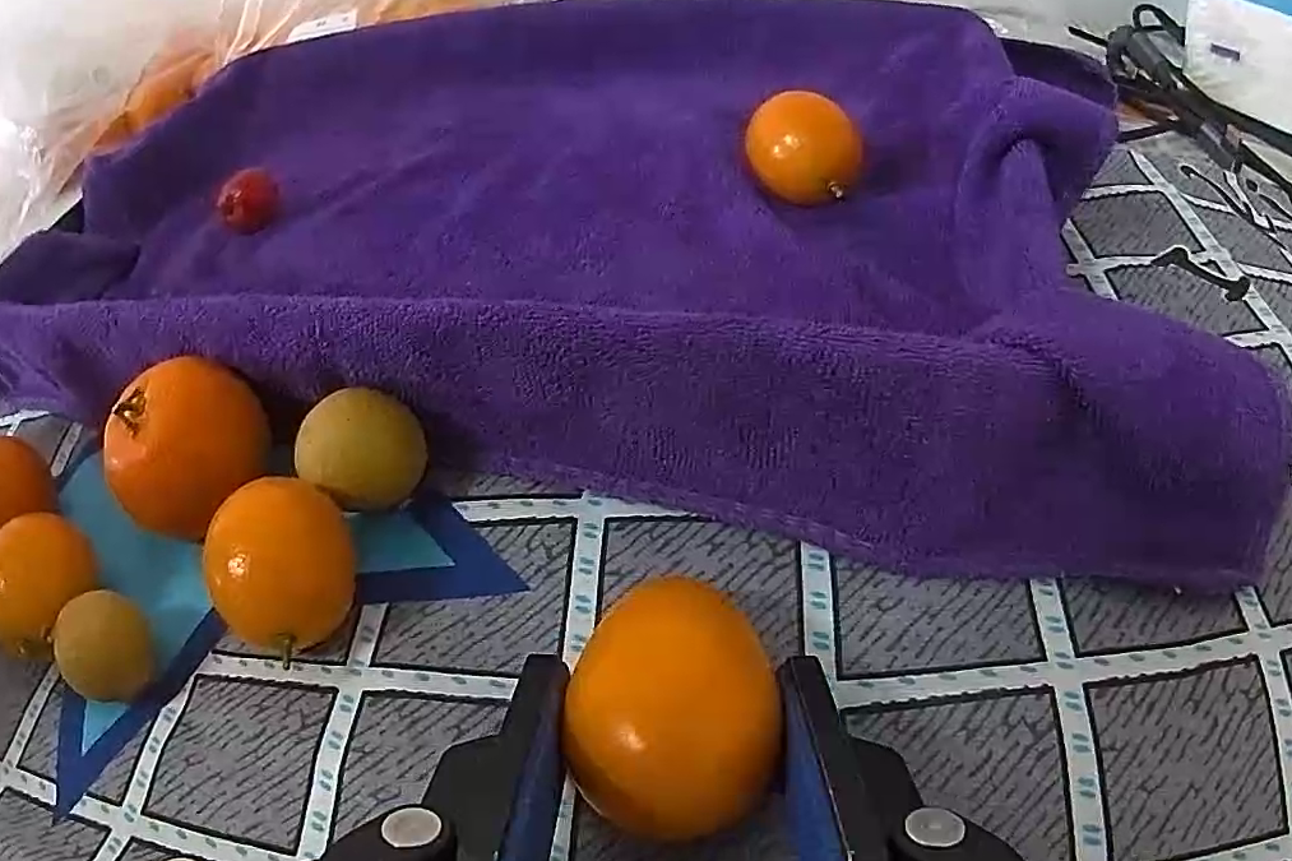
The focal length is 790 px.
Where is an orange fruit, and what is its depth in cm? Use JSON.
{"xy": [672, 709], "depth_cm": 9.7}
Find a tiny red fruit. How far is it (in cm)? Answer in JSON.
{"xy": [248, 199], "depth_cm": 22.9}
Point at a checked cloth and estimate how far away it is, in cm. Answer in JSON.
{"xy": [1166, 760], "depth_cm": 10.5}
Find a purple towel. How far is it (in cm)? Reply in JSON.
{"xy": [592, 327], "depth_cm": 13.4}
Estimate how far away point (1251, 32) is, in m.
0.232
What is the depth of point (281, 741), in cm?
12.5
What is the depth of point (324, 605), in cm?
12.9
